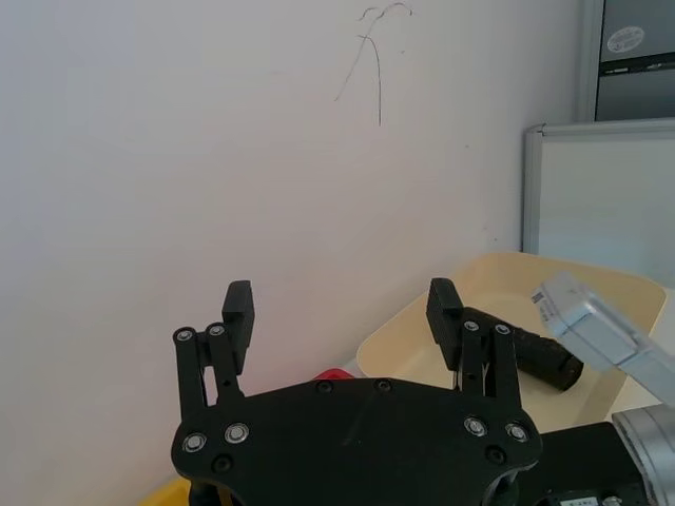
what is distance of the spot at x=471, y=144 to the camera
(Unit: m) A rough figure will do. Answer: 0.70 meters
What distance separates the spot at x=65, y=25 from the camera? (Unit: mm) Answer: 282 millimeters
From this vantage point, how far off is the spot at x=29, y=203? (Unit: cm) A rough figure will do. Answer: 29 centimeters
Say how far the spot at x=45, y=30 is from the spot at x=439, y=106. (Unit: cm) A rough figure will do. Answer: 49 centimeters
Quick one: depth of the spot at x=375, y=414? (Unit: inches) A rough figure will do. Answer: 4 inches
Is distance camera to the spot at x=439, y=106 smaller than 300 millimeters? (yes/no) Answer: No
